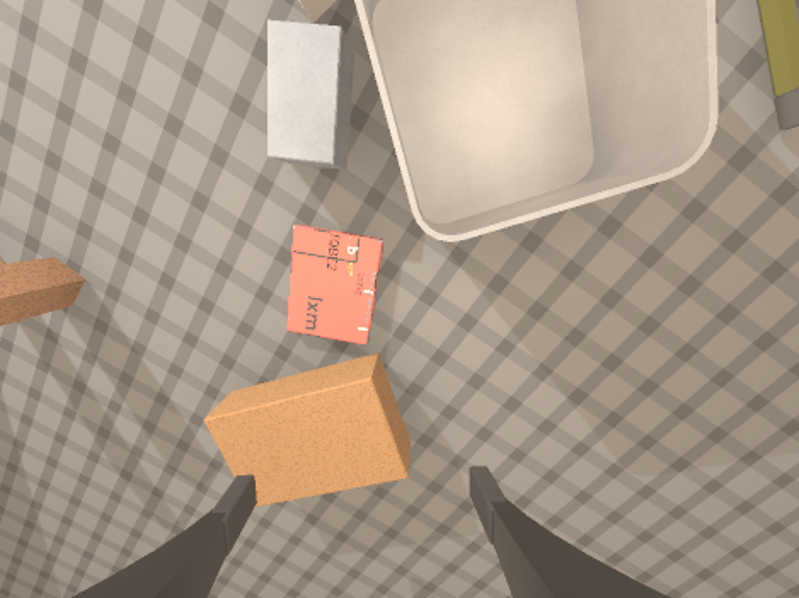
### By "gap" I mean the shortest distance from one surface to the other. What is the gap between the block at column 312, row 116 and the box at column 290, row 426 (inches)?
3.8

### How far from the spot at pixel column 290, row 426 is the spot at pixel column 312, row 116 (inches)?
5.6

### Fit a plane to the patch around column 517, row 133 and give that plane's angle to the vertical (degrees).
90

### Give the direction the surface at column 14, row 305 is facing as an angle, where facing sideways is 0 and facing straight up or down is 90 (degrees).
0

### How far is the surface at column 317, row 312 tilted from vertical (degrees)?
90

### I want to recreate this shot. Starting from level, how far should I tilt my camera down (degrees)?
75

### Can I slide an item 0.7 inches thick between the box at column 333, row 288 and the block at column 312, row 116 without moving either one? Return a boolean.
True

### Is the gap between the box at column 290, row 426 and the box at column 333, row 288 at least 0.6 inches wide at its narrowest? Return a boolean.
False

